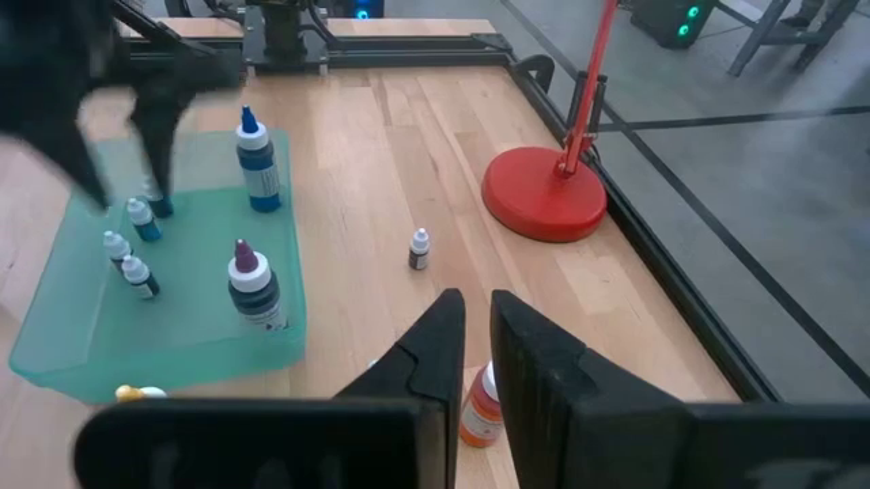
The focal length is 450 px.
After img = np.flipud(img), which side of the bigger blue bottle @ (254,150) is the red-orange bottle @ (481,425) on, left or right?
Answer: Right.
If a laser pointer's dot moved from the red-orange bottle @ (481,425) to the bigger blue bottle @ (254,150) on a screen displaying this picture, would it travel right or left?
Answer: Left.
